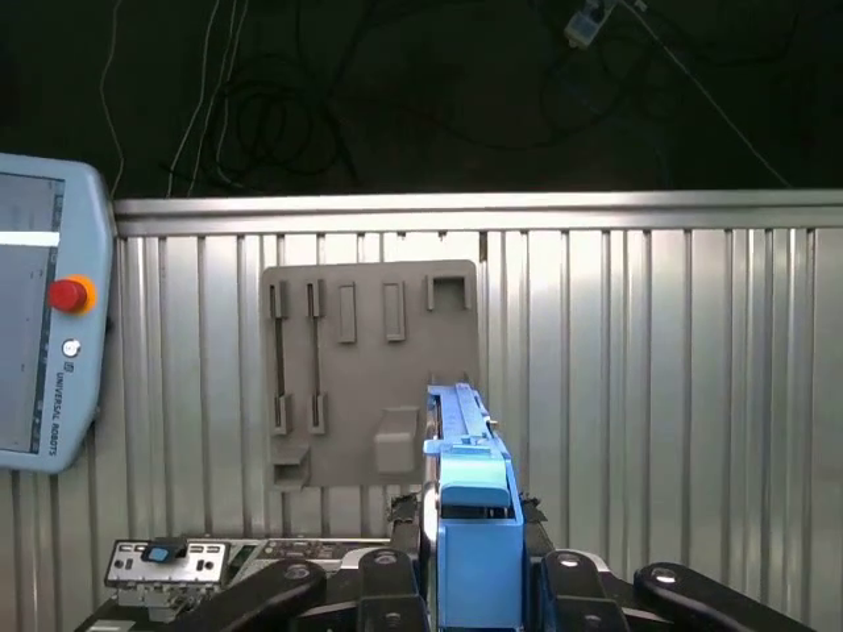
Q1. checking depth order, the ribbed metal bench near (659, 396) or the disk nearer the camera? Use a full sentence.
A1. Between the ribbed metal bench and the disk, the one that comes first in depth is the disk.

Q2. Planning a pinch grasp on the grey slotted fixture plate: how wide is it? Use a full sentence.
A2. The true width of the grey slotted fixture plate is 8.0 inches.

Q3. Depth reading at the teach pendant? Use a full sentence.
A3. The distance from the camera to the teach pendant is 19.0 inches.

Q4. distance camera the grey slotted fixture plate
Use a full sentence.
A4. The distance from the camera to the grey slotted fixture plate is 19.9 inches.

